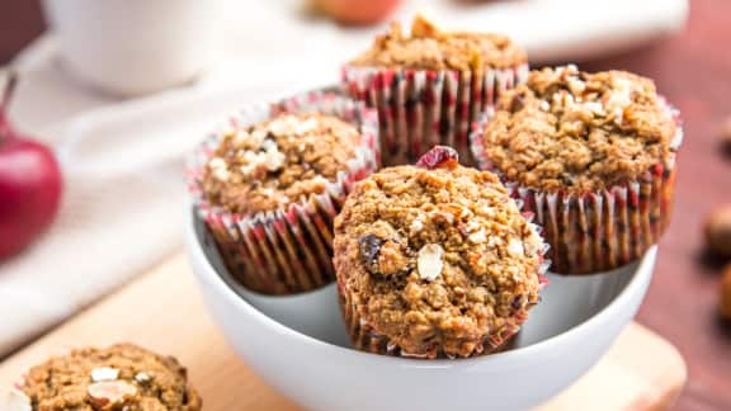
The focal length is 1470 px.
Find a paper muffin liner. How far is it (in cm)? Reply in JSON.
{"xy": [391, 349], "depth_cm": 46.3}
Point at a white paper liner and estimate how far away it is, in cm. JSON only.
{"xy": [428, 105], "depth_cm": 53.4}
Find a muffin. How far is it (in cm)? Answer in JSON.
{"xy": [435, 261], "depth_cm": 45.7}
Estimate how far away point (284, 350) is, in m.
0.489
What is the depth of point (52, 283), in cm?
66.5
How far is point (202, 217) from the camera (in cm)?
53.4
